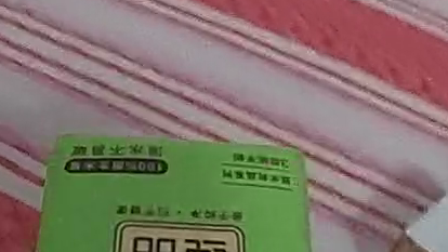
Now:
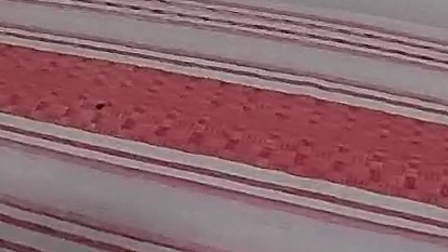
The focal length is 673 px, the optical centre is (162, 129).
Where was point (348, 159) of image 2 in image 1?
[369, 52]
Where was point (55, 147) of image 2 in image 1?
out of view
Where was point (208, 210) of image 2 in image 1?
[232, 63]
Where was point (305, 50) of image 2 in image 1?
out of view
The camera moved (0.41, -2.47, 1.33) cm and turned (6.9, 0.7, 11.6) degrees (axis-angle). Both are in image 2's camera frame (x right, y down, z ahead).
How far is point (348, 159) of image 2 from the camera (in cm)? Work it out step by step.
Match in image 1: (369, 52)
Lens distortion: too large to triangulate
Depth ≈ 23.1 cm
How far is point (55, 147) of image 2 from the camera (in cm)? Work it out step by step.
Match in image 1: out of view, so can't triangulate
Depth ≈ 24.2 cm
